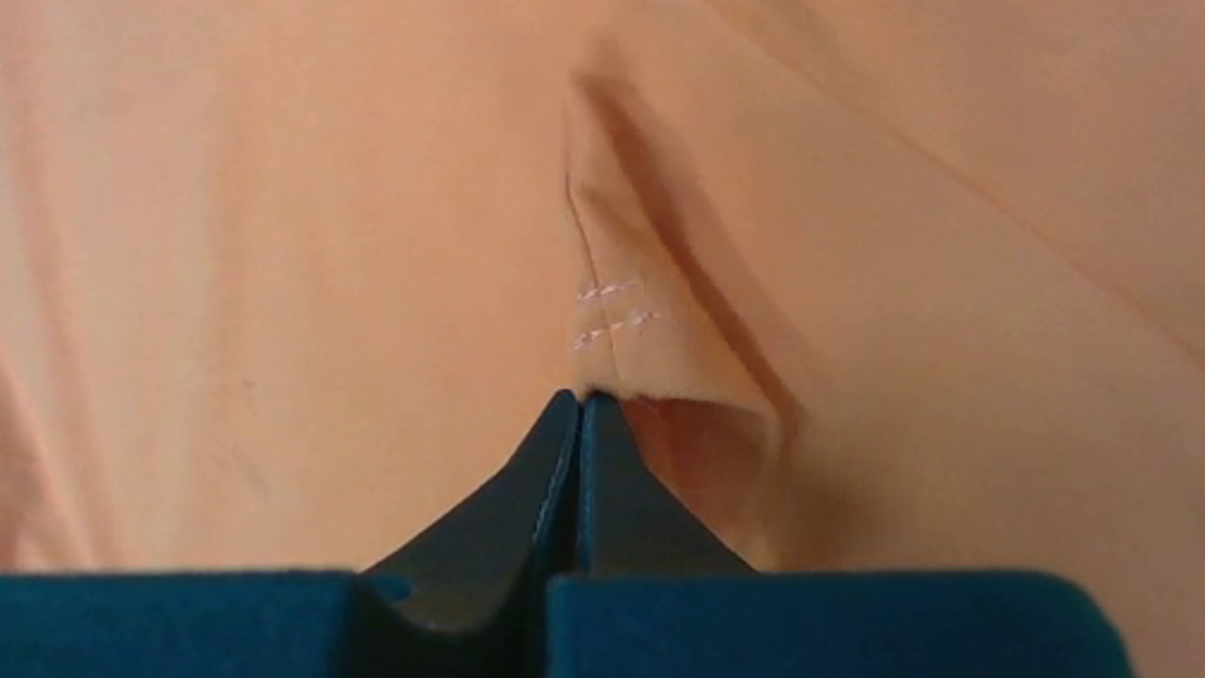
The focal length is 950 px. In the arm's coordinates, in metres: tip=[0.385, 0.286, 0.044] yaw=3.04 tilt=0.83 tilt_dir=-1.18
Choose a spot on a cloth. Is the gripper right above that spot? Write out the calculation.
Cloth: pixel (864, 94)
Spot straight below the gripper: (621, 393)
Error right in the image ≈ 0.039 m
Error up in the image ≈ 0.048 m
Image right, in the arm's axes = (cos(yaw), sin(yaw)) = (cos(3.04), sin(3.04)) = (-0.995, 0.101)
Image up, in the arm's axes = (-sin(yaw), cos(yaw)) = (-0.101, -0.995)
Move = error right × image right + error up × image up = 0.039 × (-0.995, 0.101) + 0.048 × (-0.101, -0.995) = (-0.044, -0.044) m
Target = tip + move = (0.385, 0.286) + (-0.044, -0.044) = (0.341, 0.242) m
Length of the move = √((-0.044)² + (-0.044)²) = 0.062 m
Lined up (within 0.02 m)? 0.062 ≥ 0.02, so no
